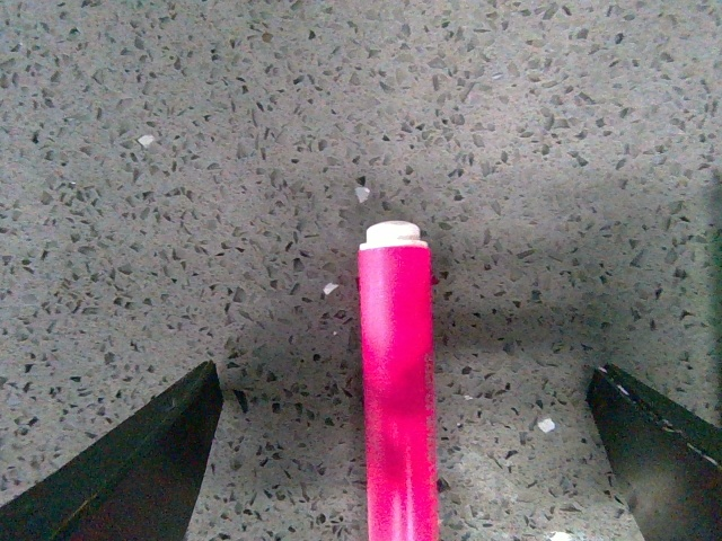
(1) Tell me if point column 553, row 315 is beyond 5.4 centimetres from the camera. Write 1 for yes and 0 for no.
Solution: 1
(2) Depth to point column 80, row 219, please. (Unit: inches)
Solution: 4.2 inches.
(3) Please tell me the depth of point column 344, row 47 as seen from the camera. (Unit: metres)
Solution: 0.106 metres.
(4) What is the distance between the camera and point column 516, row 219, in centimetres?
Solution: 10.3 centimetres.
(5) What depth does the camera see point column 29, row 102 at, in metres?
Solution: 0.109 metres.
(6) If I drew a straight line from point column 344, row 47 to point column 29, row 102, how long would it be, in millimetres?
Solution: 78 millimetres.
